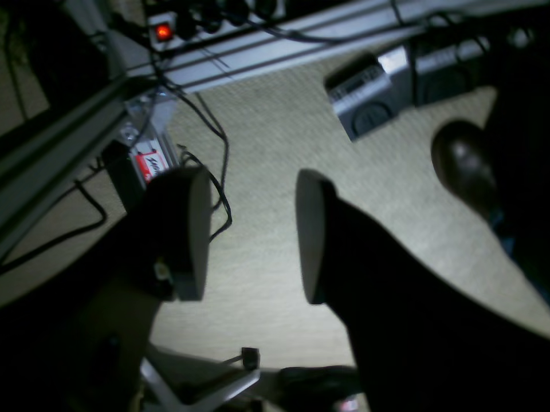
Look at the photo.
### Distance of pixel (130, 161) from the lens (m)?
0.484

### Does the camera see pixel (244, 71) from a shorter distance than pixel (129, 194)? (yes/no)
yes

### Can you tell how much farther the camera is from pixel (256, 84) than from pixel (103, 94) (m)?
0.286

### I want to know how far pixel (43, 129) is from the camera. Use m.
0.276

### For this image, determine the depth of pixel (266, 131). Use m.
0.686

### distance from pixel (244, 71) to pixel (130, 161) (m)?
0.234

